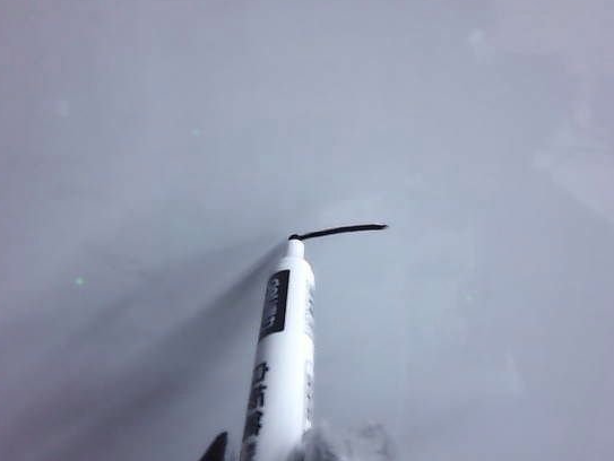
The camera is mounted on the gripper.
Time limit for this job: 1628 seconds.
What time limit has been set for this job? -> 1628 seconds
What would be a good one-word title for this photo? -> Drawing
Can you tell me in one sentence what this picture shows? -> A white marker with dark lettering is touching a smooth pale surface at one end of a short black line.
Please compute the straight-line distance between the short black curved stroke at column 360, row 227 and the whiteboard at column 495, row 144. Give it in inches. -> Roughly 2.1 inches.
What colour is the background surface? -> Pale bluish grey
